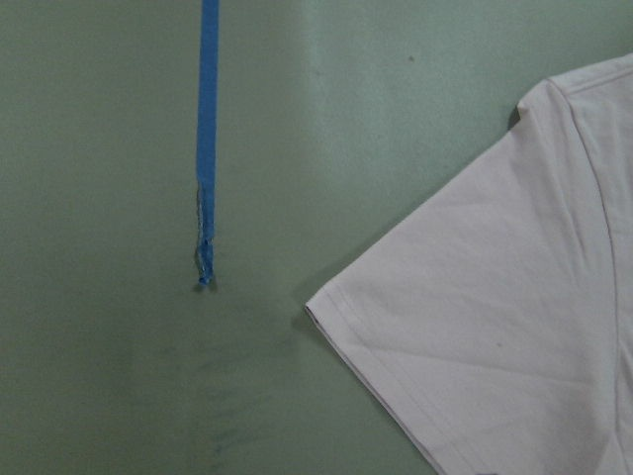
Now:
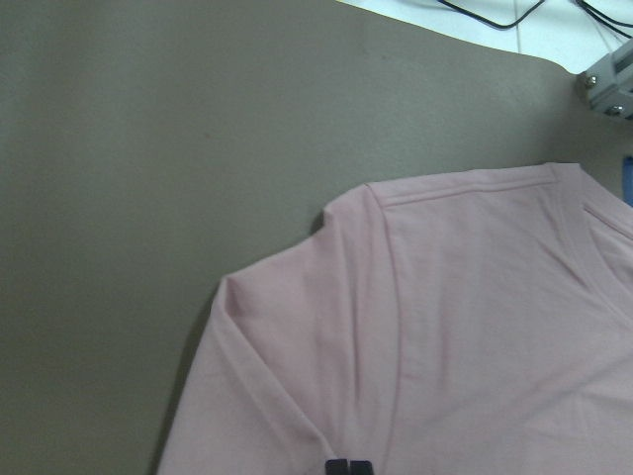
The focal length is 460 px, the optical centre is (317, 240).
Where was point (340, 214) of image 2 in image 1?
[532, 107]
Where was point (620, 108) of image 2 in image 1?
out of view
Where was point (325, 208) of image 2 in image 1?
[518, 104]
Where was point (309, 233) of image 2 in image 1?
[508, 127]
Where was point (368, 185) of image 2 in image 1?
[549, 79]
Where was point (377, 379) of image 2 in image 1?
[592, 236]
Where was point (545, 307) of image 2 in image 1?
out of view
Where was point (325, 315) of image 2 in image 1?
[540, 191]
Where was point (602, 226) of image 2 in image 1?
out of view
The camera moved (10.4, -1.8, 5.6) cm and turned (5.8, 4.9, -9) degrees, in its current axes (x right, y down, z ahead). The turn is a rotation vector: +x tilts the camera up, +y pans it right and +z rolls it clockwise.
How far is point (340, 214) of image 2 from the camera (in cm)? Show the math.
In image 1: (532, 107)
Lens distortion: small
With the camera's turn undone = (532, 107) rotated by (-5.8, -4.9, 9) degrees = (496, 190)
Parallax in x = 496 − 340 = 156 px
Pixels from centre = 496 − 317 = 179 px
Depth = (focal length × move right − pixels from centre × move ahead) / parallax = (460 × 10.4 − 179 × 5.6) / 156 = (4784 − 1002.4) / 156 = 3781.6 / 156 = 24.2 cm
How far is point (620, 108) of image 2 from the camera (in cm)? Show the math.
In image 1: out of view, so can't triangulate
Depth ≈ 31.1 cm
